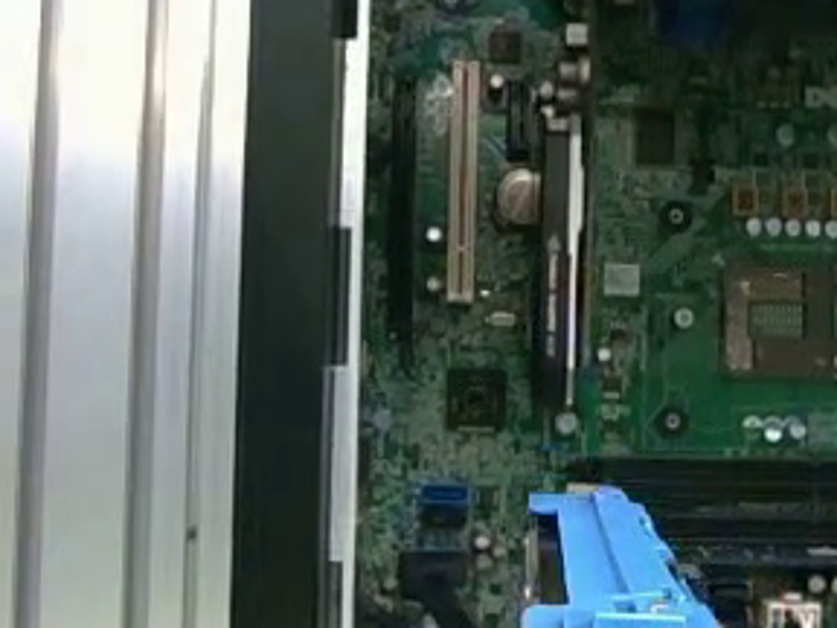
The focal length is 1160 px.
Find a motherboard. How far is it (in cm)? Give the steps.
Pixel: (690, 268)
Edges: (694, 570), (705, 35)
Span in pixels = √((705 - 694)² + (570 - 35)²) = 535 px
Physical span ≈ 19.5 cm
Depth = focal length × physical span / span in pixels = 1160 × 19.5 / 535 = 42.3 cm
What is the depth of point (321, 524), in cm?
25.8
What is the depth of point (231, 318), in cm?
43.2
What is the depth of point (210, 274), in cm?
43.3
